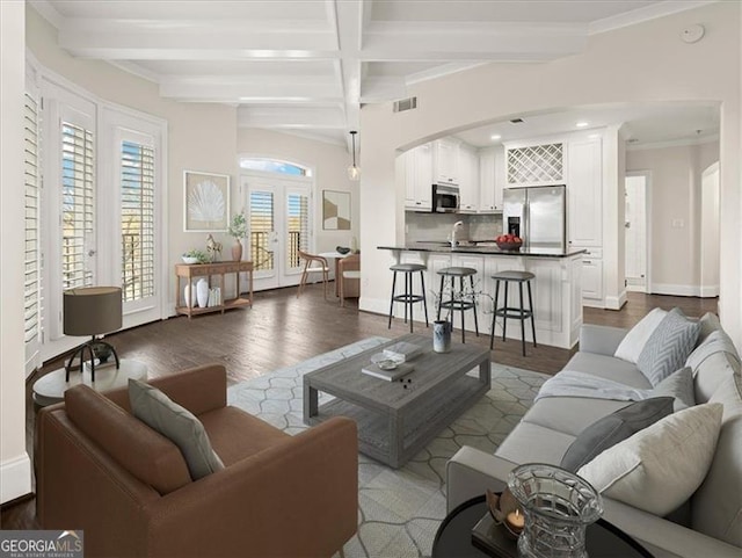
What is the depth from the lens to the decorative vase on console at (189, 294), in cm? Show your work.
Edges: (189, 283), (189, 308)
Actual size parallel to the image plane ~ 35.6 cm
Size in the image = 308 - 283 = 25 px
Focal length ~ 420 px
Distance from the camera = focal length * actual size / size in the image = 420 * 35.6 / 25 = 598.1 cm
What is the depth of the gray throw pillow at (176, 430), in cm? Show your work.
Edges: (130, 379), (216, 472)
Actual size parallel to the image plane ~ 36.0 cm
Size in the image = sqrt((216 - 130)**2 + (472 - 379)**2) = 127 px
Distance from the camera = focal length * actual size / size in the image = 420 * 36.0 / 127 = 119.1 cm
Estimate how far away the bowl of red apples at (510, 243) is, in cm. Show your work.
Edges: (495, 242), (522, 242)
Actual size parallel to the image plane ~ 32.6 cm
Size in the image = 522 - 495 = 27 px
Distance from the camera = focal length * actual size / size in the image = 420 * 32.6 / 27 = 507.1 cm
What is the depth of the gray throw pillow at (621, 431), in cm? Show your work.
Edges: (559, 465), (671, 396)
Actual size parallel to the image plane ~ 39.5 cm
Size in the image = sqrt((671 - 559)**2 + (465 - 396)**2) = 132 px
Distance from the camera = focal length * actual size / size in the image = 420 * 39.5 / 132 = 125.7 cm
